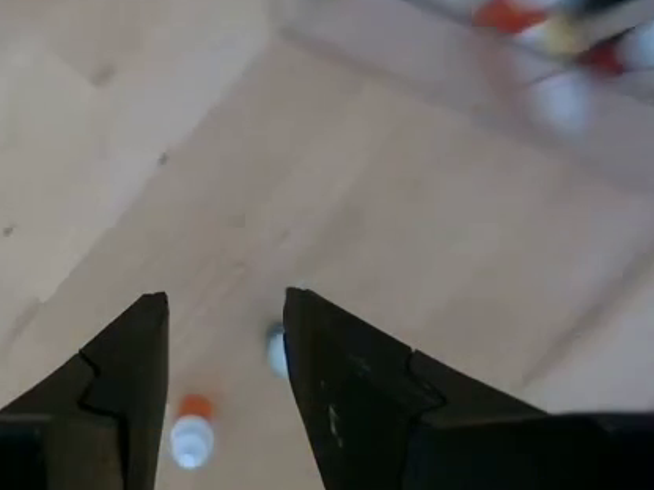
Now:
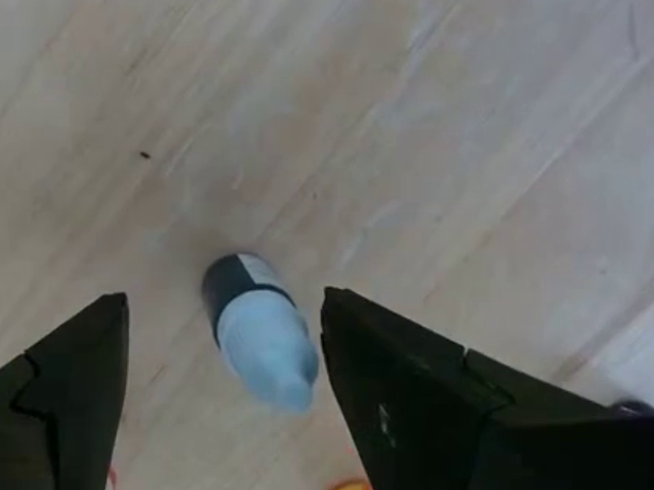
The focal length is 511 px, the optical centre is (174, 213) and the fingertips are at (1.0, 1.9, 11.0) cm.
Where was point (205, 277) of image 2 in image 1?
[266, 329]
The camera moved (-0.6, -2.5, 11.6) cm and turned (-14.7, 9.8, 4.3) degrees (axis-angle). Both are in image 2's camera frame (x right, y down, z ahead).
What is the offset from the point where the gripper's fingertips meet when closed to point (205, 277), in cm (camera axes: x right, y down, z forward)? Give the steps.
Match in image 1: (266, 329)
Lens distortion: small
Without the rotation = (266, 329) rotated by (14.7, -9.8, -4.3) degrees = (179, 191)
Shift in y = 191 − 277 = -86 px
Pixels from centre = 191 − 213 = -22 px
Depth = (focal length × move down − pixels from centre × move ahead) ÷ shift = (511 × (-2.5) − (-22) × 11.6) ÷ (-86) = (-1277.5 − (-255.2)) ÷ (-86) = -1022.3 ÷ (-86) = 11.9 cm
Right of the camera = (x − centre x) × depth ÷ focal length = (205 − 174) × 11.9 ÷ 511 = 0.7 cm
Down from the camera = (y − centre y) × depth ÷ focal length = (277 − 213) × 11.9 ÷ 511 = 1.5 cm
Offset = (right, down, depth) − fingertips = (0.7, 1.5, 11.9) − (1.0, 1.9, 11.0) = (-0.3, -0.4, 0.9) cm
Is that point where the fingertips would close? maybe
